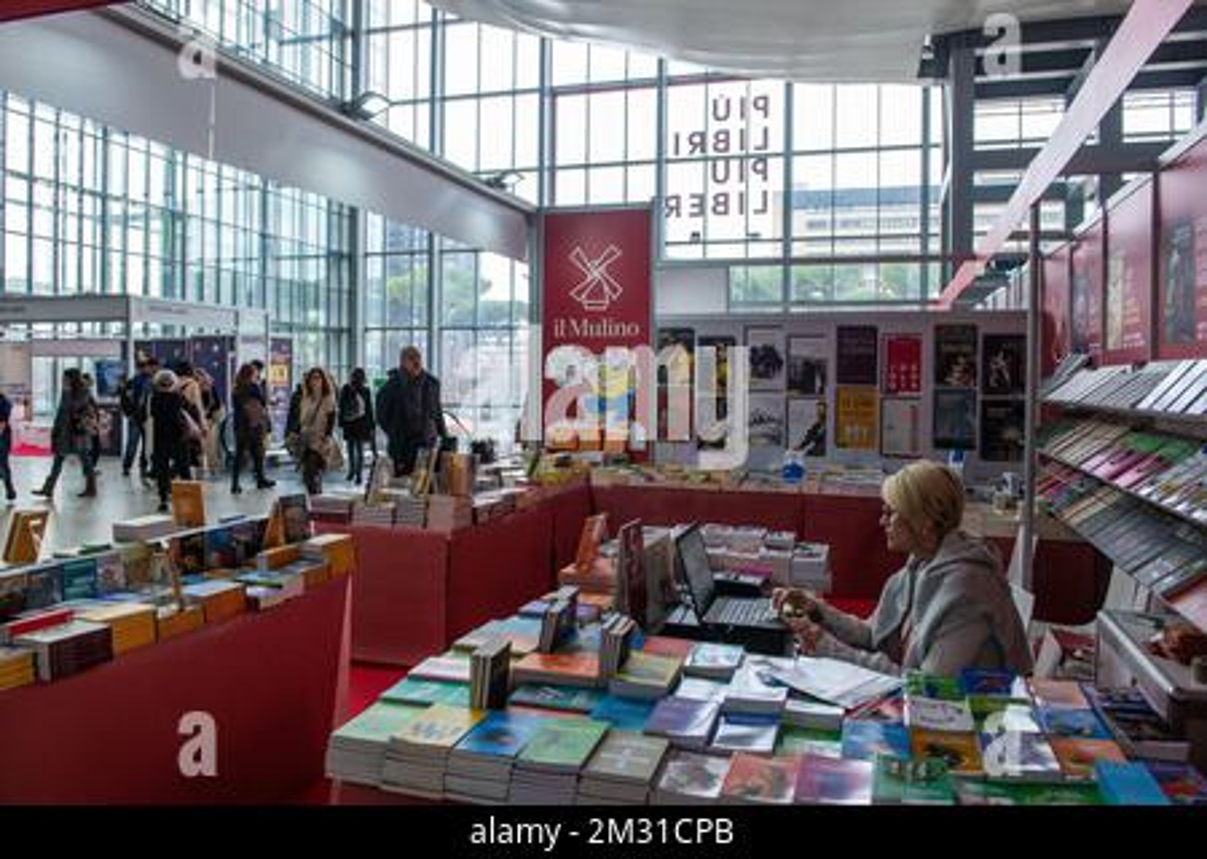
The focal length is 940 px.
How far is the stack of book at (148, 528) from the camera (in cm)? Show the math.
Endpoints: (111, 536), (174, 522)
Real size ≈ 20.8 cm
Apparent size = √((174 − 111)² + (536 − 522)²) = 65 px
Distance = focal length × real size / apparent size = 940 × 20.8 / 65 = 300.8 cm
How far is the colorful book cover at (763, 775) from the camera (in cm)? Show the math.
Endpoints: (724, 777), (796, 783)
Real size ≈ 13.6 cm
Apparent size = √((796 − 724)² + (783 − 777)²) = 72 px
Distance = focal length × real size / apparent size = 940 × 13.6 / 72 = 177.6 cm
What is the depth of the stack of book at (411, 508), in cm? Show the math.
Endpoints: (408, 493), (408, 527)
Real size ≈ 17.0 cm
Apparent size = 527 − 493 = 34 px
Distance = focal length × real size / apparent size = 940 × 17.0 / 34 = 470.0 cm
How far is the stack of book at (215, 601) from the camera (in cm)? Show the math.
Endpoints: (183, 595), (246, 595)
Real size ≈ 19.0 cm
Apparent size = 246 − 183 = 63 px
Distance = focal length × real size / apparent size = 940 × 19.0 / 63 = 283.5 cm
